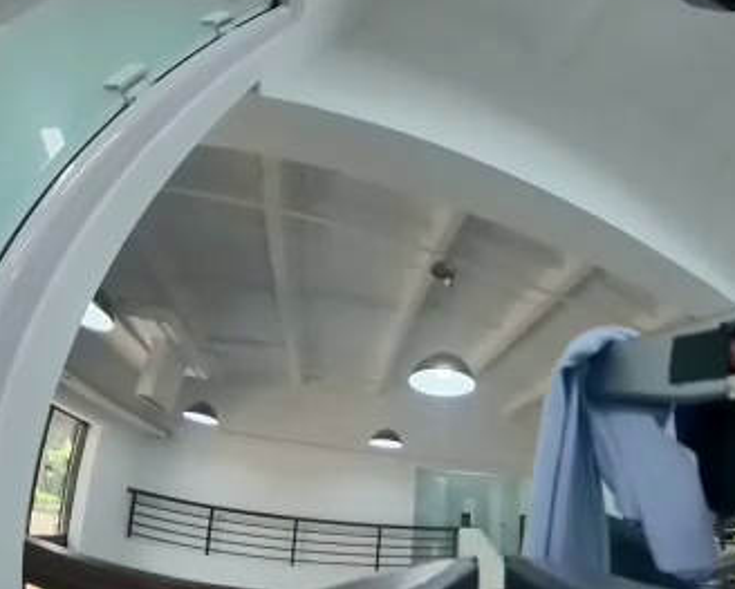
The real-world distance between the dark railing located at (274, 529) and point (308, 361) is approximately 9.4 ft.
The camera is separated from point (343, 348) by 17.5 ft.
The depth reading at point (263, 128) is 3.7 ft.
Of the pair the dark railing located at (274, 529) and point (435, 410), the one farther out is point (435, 410).
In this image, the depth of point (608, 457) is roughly 0.3 ft.
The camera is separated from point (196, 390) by 19.2 ft.
